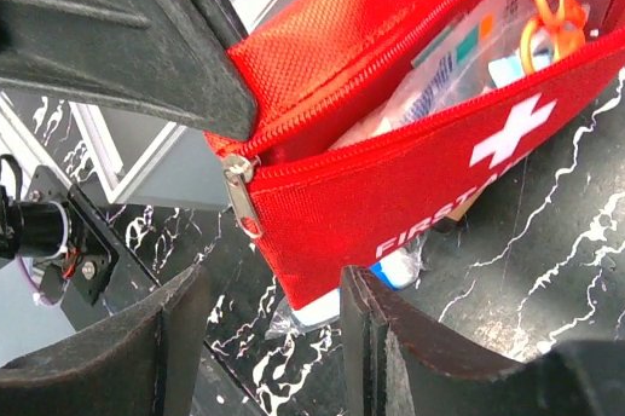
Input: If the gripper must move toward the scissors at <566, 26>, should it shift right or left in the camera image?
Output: right
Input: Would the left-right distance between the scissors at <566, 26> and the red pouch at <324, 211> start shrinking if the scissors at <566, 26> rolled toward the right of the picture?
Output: no
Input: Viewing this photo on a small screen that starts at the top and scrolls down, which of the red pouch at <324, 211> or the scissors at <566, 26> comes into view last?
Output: the red pouch
